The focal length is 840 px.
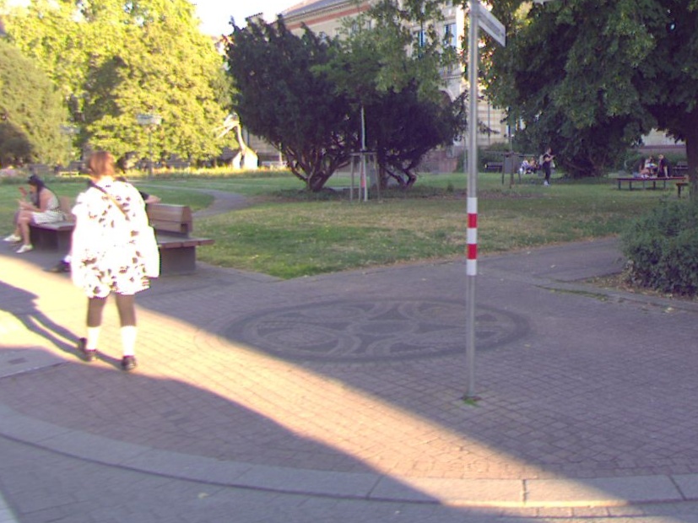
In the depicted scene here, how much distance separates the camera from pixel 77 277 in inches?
262

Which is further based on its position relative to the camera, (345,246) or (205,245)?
(205,245)

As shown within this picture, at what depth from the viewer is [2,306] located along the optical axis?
966cm

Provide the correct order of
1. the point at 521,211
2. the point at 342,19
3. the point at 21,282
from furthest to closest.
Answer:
the point at 342,19 → the point at 521,211 → the point at 21,282

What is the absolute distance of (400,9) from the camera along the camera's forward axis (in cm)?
1567

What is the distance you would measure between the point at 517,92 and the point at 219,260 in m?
7.26

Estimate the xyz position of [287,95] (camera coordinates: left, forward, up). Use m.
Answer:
(1.57, 22.18, 4.20)

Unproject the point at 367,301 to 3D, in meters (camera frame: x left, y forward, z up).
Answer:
(-0.22, 9.19, -0.41)

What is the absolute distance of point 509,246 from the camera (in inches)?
493

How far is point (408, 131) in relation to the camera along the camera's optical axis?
25270 millimetres

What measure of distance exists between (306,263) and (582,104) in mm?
6239

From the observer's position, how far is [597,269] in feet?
34.0

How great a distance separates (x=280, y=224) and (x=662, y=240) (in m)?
8.11

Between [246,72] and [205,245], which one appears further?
[246,72]

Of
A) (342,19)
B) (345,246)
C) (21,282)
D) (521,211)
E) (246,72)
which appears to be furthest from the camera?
(246,72)

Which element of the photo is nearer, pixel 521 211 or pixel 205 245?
pixel 205 245

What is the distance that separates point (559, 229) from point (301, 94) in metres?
11.6

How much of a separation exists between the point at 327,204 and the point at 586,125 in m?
7.09

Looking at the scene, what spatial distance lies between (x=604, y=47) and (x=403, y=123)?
36.2 ft

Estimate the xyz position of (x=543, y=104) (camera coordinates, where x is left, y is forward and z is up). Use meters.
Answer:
(-4.24, 17.67, 3.28)

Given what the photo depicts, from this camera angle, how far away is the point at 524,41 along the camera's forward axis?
57.4 feet

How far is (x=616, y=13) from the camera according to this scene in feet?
43.6

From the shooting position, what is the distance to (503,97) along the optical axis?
53.0 feet
